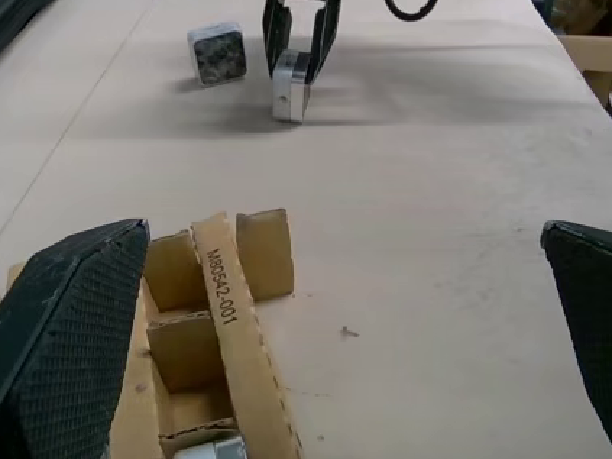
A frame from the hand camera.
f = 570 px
How far into the scene is the tan cardboard divider tray at [240, 297], counting from the camera?
(A) 0.141 m
(B) 0.363 m
(C) 0.226 m
C
how far away is point [436, 87] from the camera in this shot
(A) 0.416 m
(B) 0.230 m
A
Could you check if point [104, 365] is closer to the camera than 0.1 m?
(A) Yes
(B) No
A
How far do you reckon the tan cardboard divider tray at [240, 297] is from point [104, 365]?
(A) 0.145 m
(B) 0.079 m
(C) 0.043 m
(D) 0.024 m
A
From where this photo was taken, how far away is point [428, 145]?
(A) 0.195 m
(B) 0.364 m
B
Distance of point [428, 145] relative to point [436, 87]?
(A) 0.233 m
(B) 0.132 m
(C) 0.075 m
C
